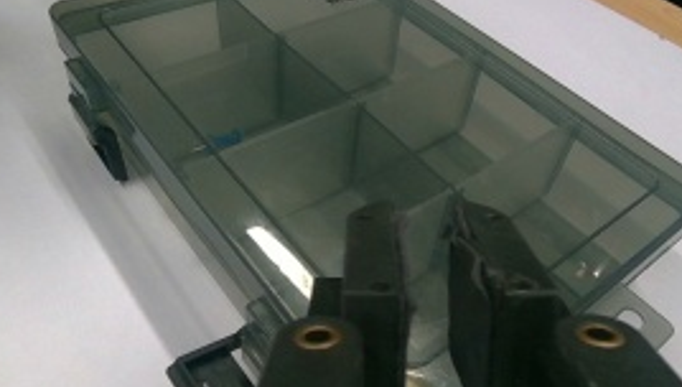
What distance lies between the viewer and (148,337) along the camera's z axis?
17.0 cm

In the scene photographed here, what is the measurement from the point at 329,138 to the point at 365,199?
32 millimetres

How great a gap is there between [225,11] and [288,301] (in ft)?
0.53

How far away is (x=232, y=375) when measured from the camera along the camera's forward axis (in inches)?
5.11

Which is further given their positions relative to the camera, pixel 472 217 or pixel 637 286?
pixel 637 286

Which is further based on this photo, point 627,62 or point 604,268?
point 627,62

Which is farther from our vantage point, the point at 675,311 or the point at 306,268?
the point at 675,311

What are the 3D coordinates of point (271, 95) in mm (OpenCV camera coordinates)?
(-28, -39, 228)

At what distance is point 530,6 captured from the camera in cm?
33.4

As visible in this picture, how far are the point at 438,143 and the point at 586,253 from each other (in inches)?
4.01

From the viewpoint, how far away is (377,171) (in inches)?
7.72

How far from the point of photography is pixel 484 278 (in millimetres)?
79

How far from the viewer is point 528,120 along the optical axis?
0.21 metres

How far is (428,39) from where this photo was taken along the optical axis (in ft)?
0.78

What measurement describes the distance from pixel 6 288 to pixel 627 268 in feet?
0.61

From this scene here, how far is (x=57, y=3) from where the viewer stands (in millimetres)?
207

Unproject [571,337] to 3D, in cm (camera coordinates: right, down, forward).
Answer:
(2.8, 1.8, 6.6)
